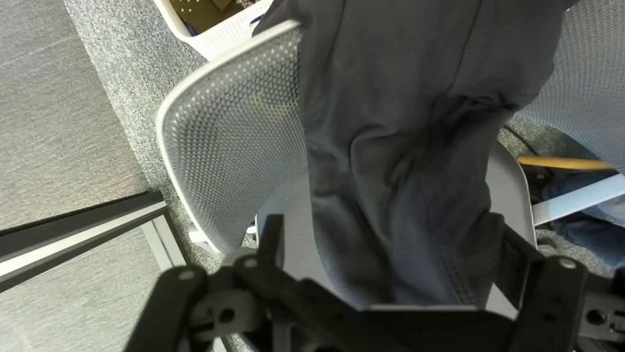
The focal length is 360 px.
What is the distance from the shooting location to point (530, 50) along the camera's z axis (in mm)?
161

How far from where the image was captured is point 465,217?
6.46 inches

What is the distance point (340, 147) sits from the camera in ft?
0.617

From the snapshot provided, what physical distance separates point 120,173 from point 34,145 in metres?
0.326

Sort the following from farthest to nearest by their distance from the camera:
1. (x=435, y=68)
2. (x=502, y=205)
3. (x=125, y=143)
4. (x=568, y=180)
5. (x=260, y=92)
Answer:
(x=125, y=143) > (x=568, y=180) > (x=502, y=205) > (x=260, y=92) > (x=435, y=68)

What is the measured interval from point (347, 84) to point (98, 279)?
1535 millimetres

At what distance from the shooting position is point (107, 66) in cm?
134.5

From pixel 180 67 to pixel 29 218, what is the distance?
0.819m

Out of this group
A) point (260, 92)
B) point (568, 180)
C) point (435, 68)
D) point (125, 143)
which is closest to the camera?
point (435, 68)

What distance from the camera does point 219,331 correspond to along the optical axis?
11.2 centimetres

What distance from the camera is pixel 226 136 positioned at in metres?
0.206

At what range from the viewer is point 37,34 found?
132.4 cm

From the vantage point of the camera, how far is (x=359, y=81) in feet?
0.556

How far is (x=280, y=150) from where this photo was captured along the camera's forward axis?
0.248 m

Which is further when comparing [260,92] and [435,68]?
[260,92]

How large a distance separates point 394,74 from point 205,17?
19.02 inches

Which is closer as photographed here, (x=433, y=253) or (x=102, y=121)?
(x=433, y=253)

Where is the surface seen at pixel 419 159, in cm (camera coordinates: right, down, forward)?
(5.3, -0.9, 18.1)

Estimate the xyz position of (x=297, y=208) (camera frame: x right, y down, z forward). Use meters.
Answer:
(-0.027, 0.050, 0.583)

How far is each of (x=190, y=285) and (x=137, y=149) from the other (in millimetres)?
1436

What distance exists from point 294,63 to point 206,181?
3.89 inches

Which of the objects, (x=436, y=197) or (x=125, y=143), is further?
(x=125, y=143)

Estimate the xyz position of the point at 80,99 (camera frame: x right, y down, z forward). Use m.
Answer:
(-0.878, -0.293, 1.351)
